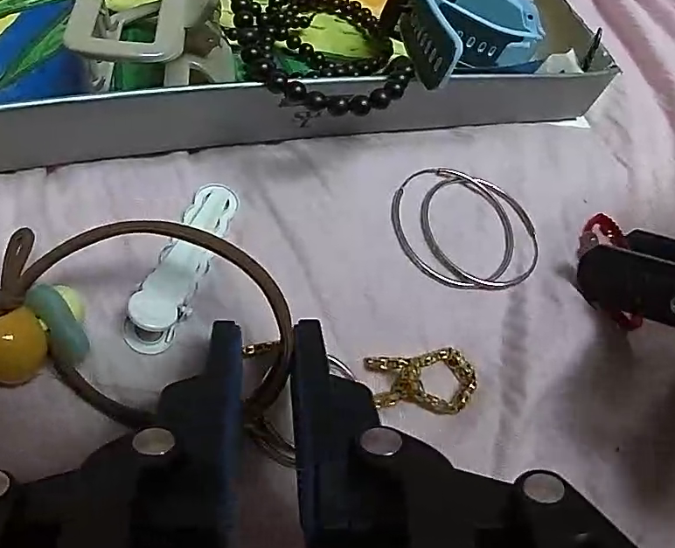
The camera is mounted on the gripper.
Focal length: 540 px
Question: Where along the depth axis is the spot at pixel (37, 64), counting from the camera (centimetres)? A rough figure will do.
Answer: 16

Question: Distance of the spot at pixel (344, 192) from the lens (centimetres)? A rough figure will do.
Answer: 17

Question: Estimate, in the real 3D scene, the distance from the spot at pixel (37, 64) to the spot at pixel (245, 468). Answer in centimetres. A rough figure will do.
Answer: 15

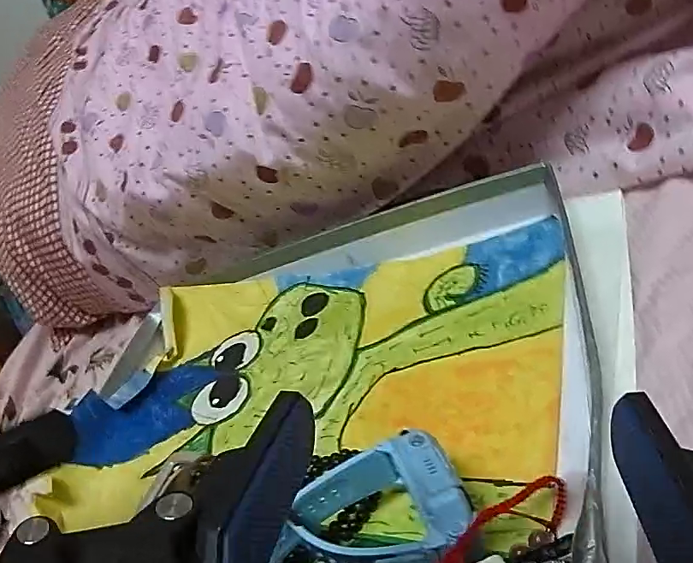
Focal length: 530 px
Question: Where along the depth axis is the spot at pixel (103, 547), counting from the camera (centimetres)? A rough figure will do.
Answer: 7

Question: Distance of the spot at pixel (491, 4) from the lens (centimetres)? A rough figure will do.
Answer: 24

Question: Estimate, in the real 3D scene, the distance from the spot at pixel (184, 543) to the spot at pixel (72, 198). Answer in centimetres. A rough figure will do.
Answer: 46

